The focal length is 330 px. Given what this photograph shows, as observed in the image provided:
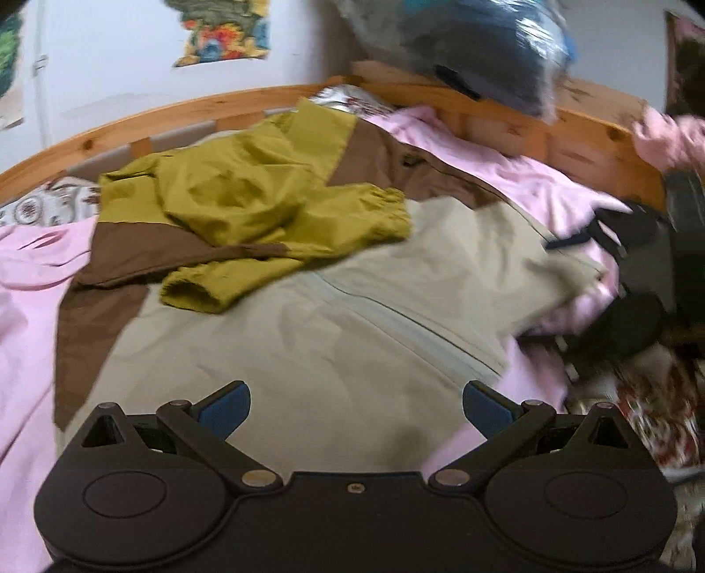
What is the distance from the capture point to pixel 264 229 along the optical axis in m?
0.345

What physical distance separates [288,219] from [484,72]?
15.57 inches

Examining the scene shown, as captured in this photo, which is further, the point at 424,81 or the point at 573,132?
the point at 424,81

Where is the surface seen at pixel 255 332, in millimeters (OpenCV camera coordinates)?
(-83, 23, 263)

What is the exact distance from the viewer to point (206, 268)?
11.50 inches

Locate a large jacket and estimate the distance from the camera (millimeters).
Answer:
(309, 335), 254 millimeters

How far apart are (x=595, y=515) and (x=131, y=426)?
0.359 ft

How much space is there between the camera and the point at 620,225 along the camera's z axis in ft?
0.661

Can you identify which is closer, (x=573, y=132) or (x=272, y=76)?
(x=573, y=132)

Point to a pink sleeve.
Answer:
[670, 137]

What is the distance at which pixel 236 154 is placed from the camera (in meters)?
0.438

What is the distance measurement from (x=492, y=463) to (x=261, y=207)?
0.339 meters

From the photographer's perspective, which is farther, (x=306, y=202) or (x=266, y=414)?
(x=306, y=202)

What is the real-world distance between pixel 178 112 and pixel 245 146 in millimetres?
223

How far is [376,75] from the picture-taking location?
676 millimetres

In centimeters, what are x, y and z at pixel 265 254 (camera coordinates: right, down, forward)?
(-9.0, -5.0, 31.7)

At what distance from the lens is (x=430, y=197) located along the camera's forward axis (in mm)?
433

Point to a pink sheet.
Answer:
(27,318)

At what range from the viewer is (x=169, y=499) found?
4.7 centimetres

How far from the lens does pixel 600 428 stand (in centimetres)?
7.4
